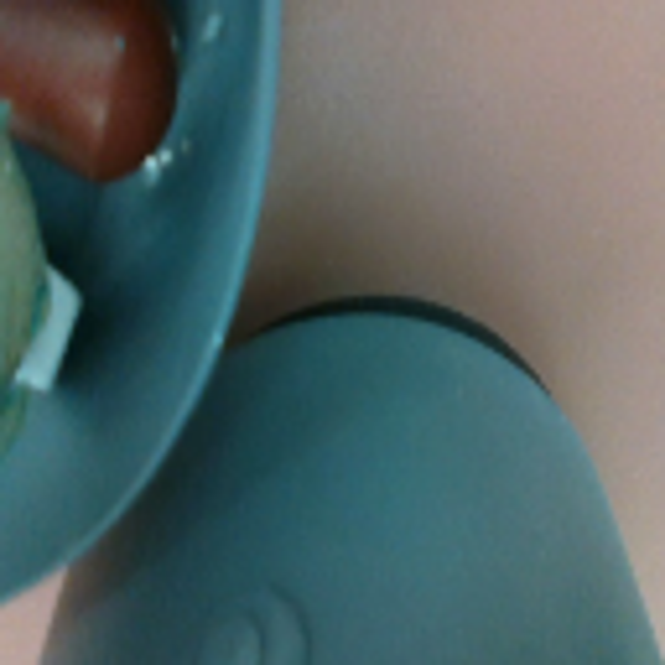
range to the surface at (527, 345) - 0.11 m
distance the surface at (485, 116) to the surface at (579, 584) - 0.05 m
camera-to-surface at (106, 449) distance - 0.08 m
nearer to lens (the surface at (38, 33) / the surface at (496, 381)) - the surface at (38, 33)
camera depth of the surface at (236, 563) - 0.08 m
